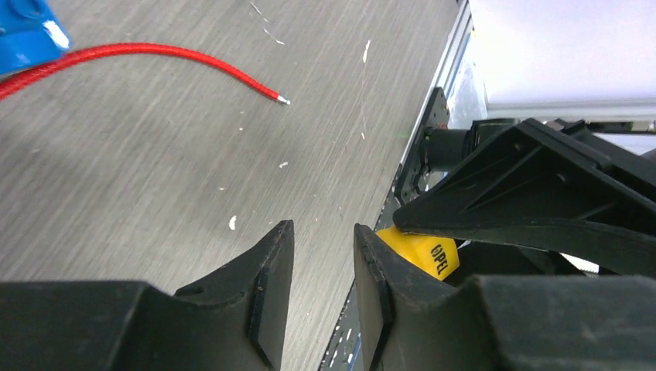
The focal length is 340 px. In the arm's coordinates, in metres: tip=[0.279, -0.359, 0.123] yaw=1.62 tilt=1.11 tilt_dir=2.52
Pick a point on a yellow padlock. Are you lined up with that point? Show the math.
Yellow padlock: at (429, 251)
Where the gripper would land if lowered straight down: (192, 204)
Offset right in the picture: about 0.057 m
Offset up in the picture: about -0.019 m
Picture right, in the arm's axes = (cos(yaw), sin(yaw)) = (cos(1.62), sin(1.62)) = (-0.049, 0.999)
Picture up, in the arm's axes = (-sin(yaw), cos(yaw)) = (-0.999, -0.049)
Move = offset right * picture right + offset up * picture up = 0.057 * (-0.049, 0.999) + (-0.019) * (-0.999, -0.049) = (0.016, 0.058) m
New position = tip + move = (0.279, -0.359) + (0.016, 0.058) = (0.295, -0.301) m
Length of the move = sqrt(0.016^2 + 0.058^2) = 0.060 m
Lined up (within 0.02 m)? 0.060 >= 0.02, so no
